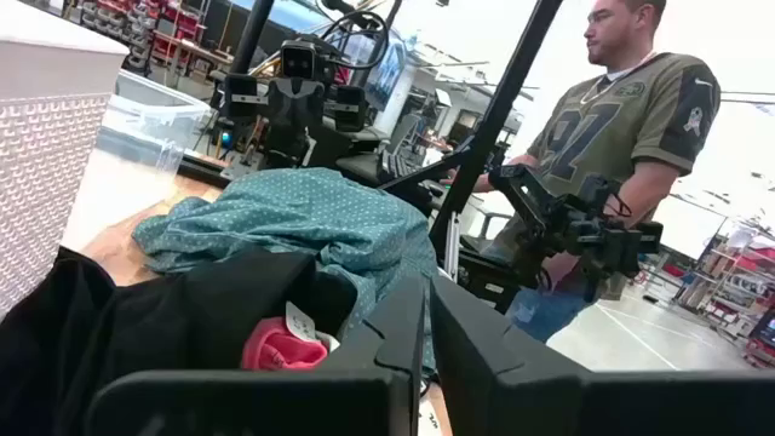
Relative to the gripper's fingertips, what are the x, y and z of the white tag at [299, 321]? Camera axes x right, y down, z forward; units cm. (-8.0, 5.7, 19.1)
